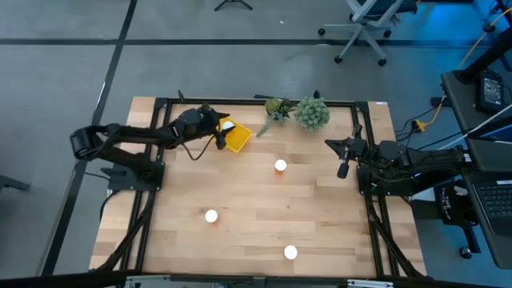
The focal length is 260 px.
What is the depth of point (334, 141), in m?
0.860
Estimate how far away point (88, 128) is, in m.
0.714
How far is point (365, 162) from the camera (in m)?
0.820
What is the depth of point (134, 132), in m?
0.761
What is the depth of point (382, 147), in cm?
73.9
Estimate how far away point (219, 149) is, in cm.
94.5
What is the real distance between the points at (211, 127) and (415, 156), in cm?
67.3
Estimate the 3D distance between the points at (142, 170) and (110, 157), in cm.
14.8
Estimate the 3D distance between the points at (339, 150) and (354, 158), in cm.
7.1
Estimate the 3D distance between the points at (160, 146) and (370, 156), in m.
0.680
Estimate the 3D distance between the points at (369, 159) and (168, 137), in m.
0.655
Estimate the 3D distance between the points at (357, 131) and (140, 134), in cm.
68.6
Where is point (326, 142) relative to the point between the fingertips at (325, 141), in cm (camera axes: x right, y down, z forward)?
0.1, 0.6, -0.8
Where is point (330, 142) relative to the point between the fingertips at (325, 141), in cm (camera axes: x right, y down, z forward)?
1.8, 0.6, -0.4
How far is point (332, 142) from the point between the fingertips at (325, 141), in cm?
2.5
